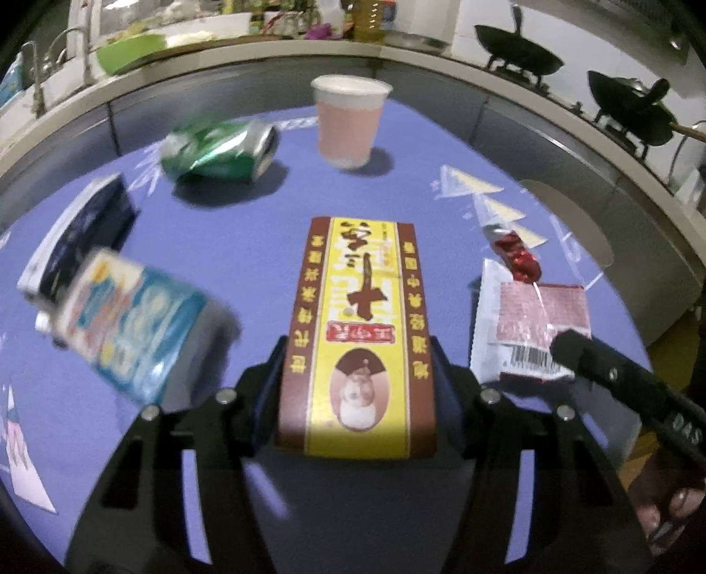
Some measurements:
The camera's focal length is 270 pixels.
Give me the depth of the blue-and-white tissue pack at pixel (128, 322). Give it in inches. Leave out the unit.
3.6
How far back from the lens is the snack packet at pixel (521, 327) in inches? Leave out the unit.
4.9
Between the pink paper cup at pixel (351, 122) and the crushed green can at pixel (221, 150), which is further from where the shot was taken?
pink paper cup
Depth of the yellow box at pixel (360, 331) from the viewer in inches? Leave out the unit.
4.3
